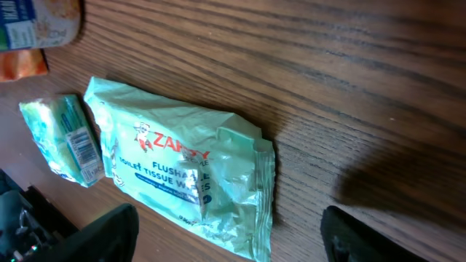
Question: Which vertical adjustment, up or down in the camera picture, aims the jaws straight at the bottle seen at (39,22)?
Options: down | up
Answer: up

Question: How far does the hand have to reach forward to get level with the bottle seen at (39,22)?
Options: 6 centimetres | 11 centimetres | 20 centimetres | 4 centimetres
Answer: 6 centimetres

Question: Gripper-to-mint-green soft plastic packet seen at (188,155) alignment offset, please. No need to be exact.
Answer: Left by 2 centimetres, then up by 2 centimetres

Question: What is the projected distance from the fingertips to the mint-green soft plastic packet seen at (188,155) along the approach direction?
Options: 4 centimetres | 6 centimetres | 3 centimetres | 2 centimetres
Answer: 2 centimetres

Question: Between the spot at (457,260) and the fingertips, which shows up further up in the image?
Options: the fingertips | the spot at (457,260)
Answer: the fingertips

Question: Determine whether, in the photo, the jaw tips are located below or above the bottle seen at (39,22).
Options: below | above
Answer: below

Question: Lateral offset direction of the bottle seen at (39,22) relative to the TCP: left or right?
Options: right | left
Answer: left

